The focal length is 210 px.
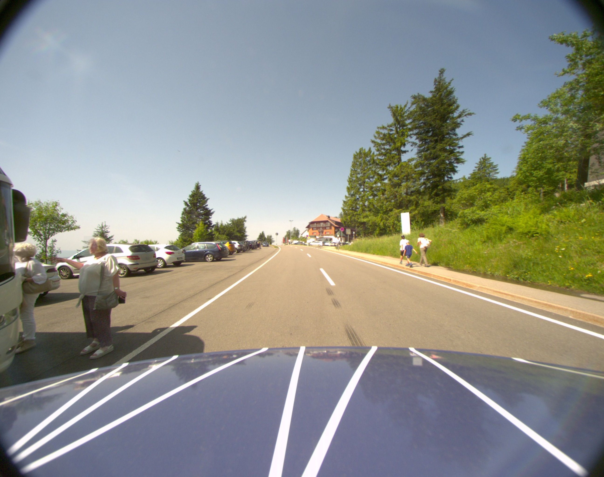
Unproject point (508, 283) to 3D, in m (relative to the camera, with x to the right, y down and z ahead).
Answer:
(7.12, 1.49, 7.36)

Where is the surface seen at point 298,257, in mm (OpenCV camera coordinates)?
(-418, 1497, 19604)

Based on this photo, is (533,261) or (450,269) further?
(450,269)

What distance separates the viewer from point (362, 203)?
4225cm

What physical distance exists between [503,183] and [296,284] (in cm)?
9393

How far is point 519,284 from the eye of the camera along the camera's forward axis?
707cm

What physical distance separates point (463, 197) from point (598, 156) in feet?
14.9

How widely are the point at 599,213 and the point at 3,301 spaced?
14.5 meters

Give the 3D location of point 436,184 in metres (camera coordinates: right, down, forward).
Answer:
(18.30, -7.71, 29.19)

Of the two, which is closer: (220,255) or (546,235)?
(546,235)

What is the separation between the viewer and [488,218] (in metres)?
10.6

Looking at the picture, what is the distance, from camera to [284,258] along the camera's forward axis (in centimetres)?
1859

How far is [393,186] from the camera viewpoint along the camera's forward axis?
1231 inches

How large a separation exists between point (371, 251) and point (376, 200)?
565 inches

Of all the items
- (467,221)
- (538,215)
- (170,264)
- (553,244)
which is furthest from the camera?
(170,264)

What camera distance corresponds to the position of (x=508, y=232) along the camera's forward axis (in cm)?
933

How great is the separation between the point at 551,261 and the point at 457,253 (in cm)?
359

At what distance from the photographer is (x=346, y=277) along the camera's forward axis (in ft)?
30.0

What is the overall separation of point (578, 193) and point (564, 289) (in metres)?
5.91

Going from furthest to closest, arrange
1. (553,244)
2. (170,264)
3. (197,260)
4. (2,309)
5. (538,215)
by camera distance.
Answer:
(197,260) > (170,264) > (538,215) > (553,244) > (2,309)

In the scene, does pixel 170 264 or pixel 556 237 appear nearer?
pixel 556 237

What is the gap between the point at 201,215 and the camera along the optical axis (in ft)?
113

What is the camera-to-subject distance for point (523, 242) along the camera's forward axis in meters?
8.26
